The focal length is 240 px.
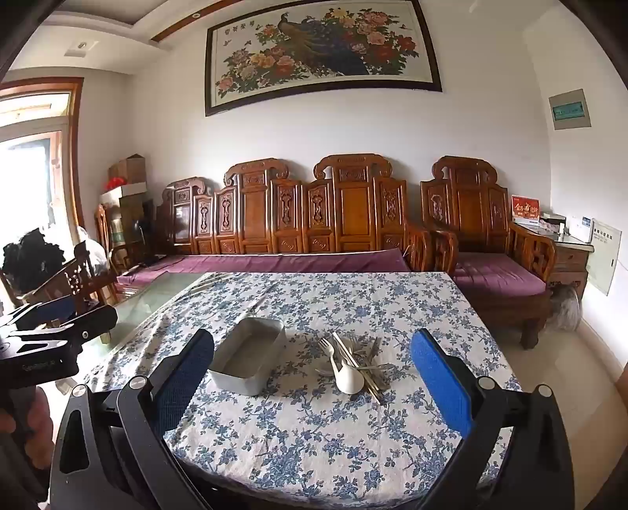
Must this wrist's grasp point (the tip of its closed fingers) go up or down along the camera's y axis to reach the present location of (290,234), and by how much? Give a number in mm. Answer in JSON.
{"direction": "up", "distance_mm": 244}

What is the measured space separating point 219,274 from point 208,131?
53.50 inches

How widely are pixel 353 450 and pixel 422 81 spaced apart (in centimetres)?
194.3

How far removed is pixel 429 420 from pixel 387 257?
1145mm

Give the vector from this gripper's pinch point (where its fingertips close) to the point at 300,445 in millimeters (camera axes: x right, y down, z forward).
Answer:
(-21, 258, 186)

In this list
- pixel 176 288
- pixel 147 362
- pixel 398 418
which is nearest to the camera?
pixel 398 418

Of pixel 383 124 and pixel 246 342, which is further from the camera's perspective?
pixel 383 124

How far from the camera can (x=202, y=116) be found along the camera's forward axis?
159.8 cm

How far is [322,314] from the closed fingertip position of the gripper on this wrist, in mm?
583

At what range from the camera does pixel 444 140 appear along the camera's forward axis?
133.3 cm

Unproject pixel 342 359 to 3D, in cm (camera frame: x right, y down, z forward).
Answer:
(6.5, 21.1, 50.6)

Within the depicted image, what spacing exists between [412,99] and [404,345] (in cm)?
161.1

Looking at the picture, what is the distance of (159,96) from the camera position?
62.30 inches

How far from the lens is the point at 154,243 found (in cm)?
185.2

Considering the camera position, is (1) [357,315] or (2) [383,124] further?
(2) [383,124]

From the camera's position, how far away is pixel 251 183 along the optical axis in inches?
65.58

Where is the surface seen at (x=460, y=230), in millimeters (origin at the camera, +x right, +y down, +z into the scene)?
(989, -229, 1395)

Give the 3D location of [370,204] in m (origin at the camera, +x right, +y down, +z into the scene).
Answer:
(0.378, -0.392, 1.515)

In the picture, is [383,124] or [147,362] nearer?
[147,362]

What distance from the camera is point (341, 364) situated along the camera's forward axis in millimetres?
498

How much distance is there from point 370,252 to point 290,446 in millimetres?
1317

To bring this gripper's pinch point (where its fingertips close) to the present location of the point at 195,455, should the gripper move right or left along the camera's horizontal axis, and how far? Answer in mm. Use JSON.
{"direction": "left", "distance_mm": 200}

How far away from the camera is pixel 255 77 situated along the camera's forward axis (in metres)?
1.398

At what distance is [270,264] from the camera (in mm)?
1452

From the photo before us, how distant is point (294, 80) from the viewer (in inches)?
53.95

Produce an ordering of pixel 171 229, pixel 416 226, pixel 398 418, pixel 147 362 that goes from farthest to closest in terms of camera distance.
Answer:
pixel 171 229 → pixel 416 226 → pixel 147 362 → pixel 398 418

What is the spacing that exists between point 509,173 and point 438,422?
1.827 meters
